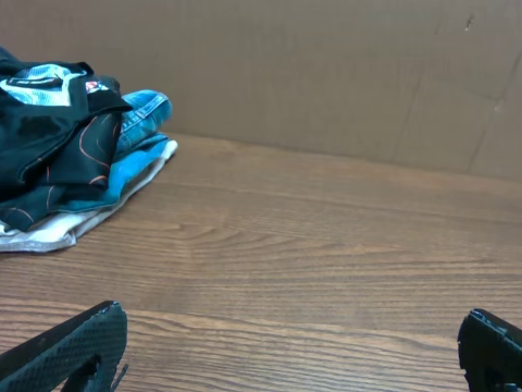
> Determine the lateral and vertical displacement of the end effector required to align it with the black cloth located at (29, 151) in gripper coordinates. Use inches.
left 9.4 / down 1.2
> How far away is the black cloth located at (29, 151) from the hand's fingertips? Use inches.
13.0
